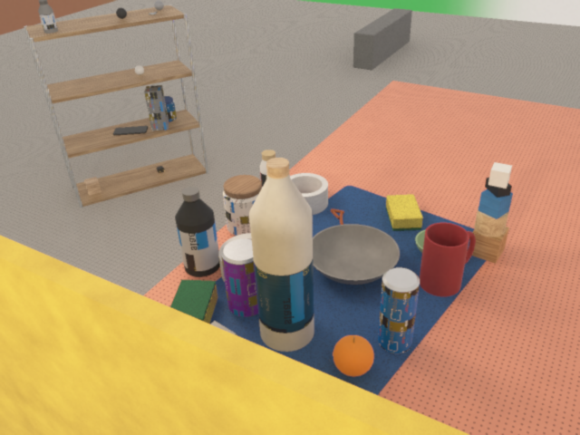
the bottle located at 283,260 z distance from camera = 75.8 cm
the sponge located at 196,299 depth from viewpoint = 90.9 cm
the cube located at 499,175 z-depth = 94.1 cm
